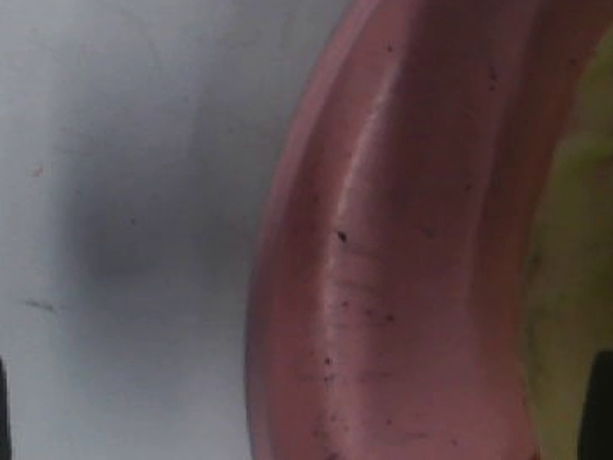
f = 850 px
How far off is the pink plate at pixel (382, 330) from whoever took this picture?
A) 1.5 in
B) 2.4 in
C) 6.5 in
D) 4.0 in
C) 6.5 in

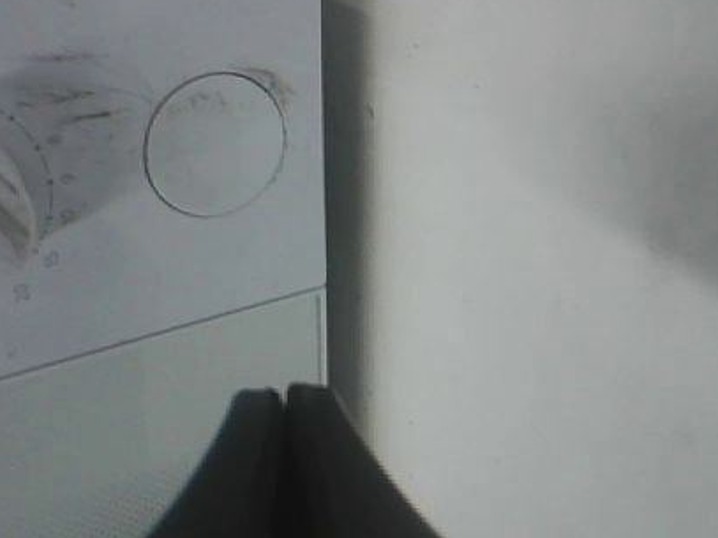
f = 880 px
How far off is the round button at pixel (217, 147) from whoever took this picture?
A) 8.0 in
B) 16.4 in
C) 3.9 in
A) 8.0 in

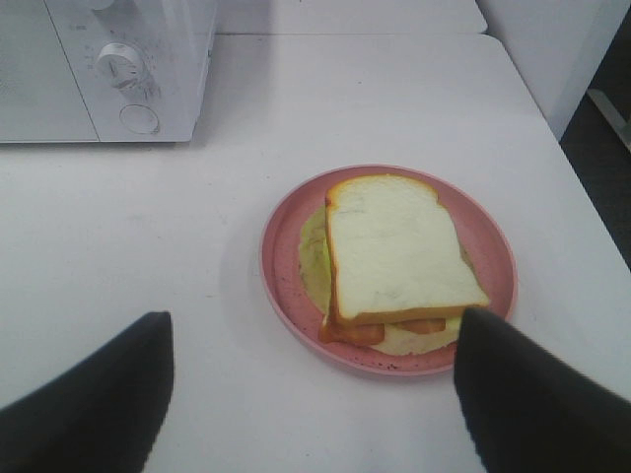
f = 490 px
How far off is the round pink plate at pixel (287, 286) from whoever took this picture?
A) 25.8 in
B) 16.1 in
B) 16.1 in

